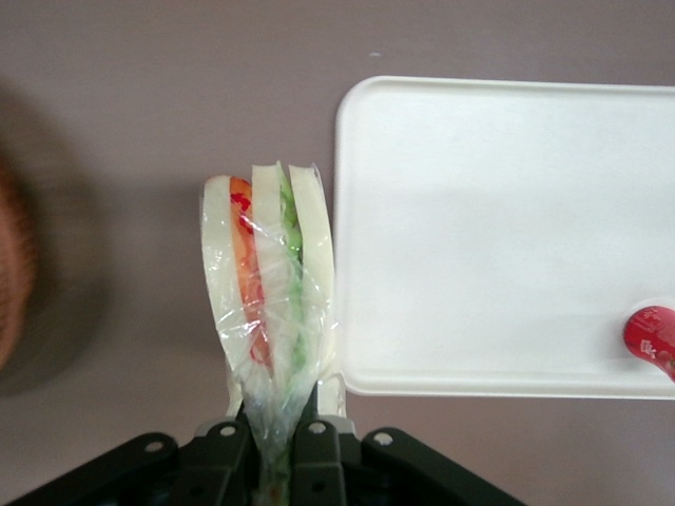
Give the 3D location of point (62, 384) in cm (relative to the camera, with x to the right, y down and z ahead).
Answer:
(-25.8, 11.7, 37.8)

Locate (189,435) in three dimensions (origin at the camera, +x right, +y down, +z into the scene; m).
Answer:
(-0.147, 0.173, 0.396)

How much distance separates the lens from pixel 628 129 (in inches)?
12.79

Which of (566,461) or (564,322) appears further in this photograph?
(566,461)

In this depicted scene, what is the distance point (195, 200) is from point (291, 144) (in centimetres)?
9.2

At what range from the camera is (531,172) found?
1.093 ft

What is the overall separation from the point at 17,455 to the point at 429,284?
1.408 ft

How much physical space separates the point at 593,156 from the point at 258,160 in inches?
10.67

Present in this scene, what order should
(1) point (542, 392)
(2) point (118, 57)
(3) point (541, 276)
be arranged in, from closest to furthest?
(2) point (118, 57), (3) point (541, 276), (1) point (542, 392)

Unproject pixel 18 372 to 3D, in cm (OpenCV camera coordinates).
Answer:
(-29.5, 10.5, 37.3)

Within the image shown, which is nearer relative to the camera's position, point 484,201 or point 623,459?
point 484,201

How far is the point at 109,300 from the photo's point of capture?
358 mm

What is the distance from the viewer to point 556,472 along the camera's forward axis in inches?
16.20

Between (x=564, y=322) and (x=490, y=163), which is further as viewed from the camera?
(x=564, y=322)

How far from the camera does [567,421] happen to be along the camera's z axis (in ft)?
1.30

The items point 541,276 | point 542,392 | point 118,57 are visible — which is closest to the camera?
point 118,57

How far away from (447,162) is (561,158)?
0.09 metres

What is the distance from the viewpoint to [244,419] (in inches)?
4.89

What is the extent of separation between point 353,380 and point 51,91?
13.52 inches

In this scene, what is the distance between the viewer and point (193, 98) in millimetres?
317

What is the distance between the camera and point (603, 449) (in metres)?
0.41

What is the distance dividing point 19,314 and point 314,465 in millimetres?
312

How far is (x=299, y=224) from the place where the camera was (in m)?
0.16
